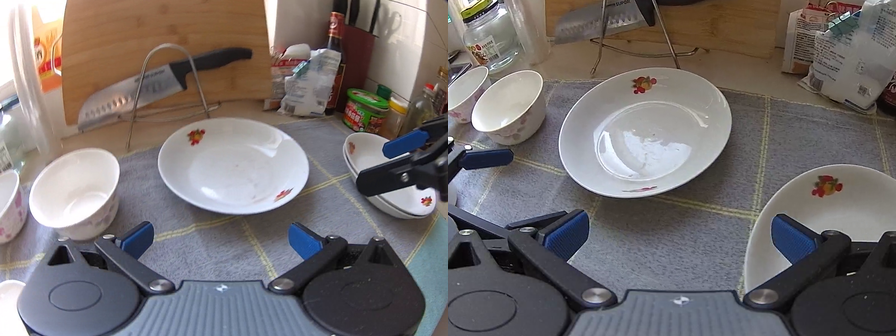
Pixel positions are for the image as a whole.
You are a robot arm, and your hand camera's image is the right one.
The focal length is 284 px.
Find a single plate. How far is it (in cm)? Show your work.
Position in the image: (645, 131)
Edges: (560, 157), (729, 107)
Apparent size = √((729 - 560)² + (157 - 107)²) = 176 px
True size ≈ 17.9 cm
Depth = focal length · true size / apparent size = 284 · 17.9 / 176 = 28.9 cm
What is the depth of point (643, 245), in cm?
23.4
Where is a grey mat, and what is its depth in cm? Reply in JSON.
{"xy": [683, 230], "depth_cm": 24.0}
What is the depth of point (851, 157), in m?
0.265
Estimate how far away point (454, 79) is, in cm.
48.5
